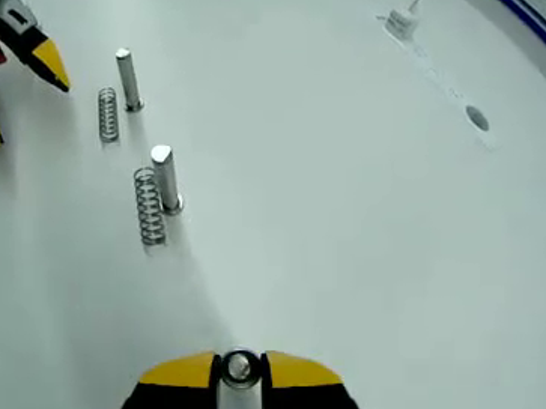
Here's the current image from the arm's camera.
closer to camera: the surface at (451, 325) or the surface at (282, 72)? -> That's the surface at (451, 325).
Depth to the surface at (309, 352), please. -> 177mm.
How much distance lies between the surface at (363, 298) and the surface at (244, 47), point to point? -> About 265mm, straight-line.
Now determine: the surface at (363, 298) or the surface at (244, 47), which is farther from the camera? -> The surface at (244, 47), by depth.
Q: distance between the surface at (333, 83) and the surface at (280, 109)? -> Straight line: 74mm.
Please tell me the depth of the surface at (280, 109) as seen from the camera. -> It's about 267mm away.
